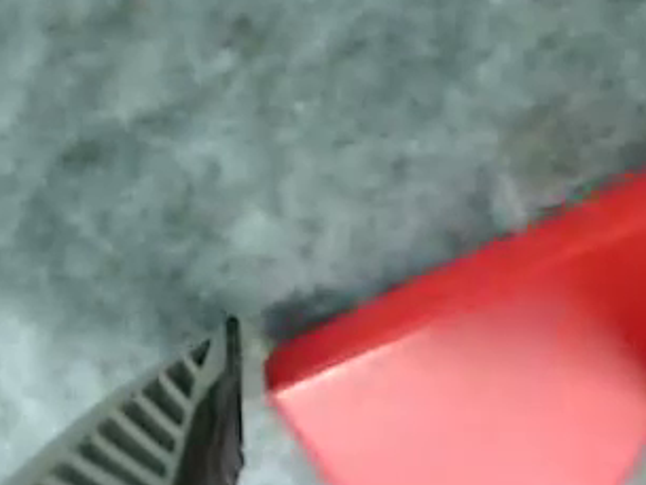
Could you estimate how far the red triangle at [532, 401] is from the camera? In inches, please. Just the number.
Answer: 4.3
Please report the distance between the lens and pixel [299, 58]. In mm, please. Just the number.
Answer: 96
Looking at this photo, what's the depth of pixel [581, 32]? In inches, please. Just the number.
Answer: 3.8
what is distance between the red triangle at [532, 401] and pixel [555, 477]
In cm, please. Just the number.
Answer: 1.2
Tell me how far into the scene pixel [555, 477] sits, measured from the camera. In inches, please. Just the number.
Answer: 4.5
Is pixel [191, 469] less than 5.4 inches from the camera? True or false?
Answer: True
